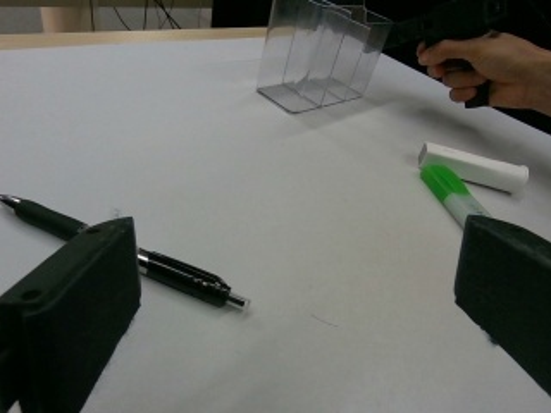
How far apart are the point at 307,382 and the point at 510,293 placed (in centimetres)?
11.3

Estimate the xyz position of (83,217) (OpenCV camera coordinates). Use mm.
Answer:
(-110, 6, 212)

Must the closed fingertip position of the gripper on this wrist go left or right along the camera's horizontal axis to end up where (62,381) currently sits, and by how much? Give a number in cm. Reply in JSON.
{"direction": "left", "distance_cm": 4.2}

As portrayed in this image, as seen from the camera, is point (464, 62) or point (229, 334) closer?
point (229, 334)

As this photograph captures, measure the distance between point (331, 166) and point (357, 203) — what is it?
4.8 cm

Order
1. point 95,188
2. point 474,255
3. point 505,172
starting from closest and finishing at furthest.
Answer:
point 474,255 < point 95,188 < point 505,172

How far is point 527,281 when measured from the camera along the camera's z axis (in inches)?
2.97

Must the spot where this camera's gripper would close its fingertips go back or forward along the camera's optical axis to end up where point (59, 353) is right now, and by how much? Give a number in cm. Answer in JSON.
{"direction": "back", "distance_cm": 5.5}

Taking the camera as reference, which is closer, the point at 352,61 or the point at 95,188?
the point at 95,188

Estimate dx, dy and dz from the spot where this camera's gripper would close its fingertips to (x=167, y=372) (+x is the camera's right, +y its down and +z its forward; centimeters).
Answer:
(-5.3, 6.3, 4.4)

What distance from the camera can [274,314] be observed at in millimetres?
192

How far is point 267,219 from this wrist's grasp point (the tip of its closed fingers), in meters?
0.133

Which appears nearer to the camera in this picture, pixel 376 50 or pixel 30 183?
pixel 30 183

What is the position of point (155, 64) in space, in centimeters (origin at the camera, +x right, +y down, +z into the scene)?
(-12.8, -15.1, 39.5)

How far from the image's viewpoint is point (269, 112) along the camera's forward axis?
0.364m

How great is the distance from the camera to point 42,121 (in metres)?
0.273

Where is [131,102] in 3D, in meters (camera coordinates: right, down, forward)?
(-0.126, -0.091, 0.324)

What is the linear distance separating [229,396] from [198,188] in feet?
0.458

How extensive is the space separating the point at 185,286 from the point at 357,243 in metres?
0.118

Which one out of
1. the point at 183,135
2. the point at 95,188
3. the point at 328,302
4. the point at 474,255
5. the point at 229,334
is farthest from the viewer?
the point at 183,135

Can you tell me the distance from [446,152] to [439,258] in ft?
0.399

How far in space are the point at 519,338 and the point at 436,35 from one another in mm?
375

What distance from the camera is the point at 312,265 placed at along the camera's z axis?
0.224 metres

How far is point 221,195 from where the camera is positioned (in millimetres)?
254

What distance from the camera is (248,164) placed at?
290mm

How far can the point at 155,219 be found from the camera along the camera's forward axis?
8.80 inches

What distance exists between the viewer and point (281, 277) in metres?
0.211
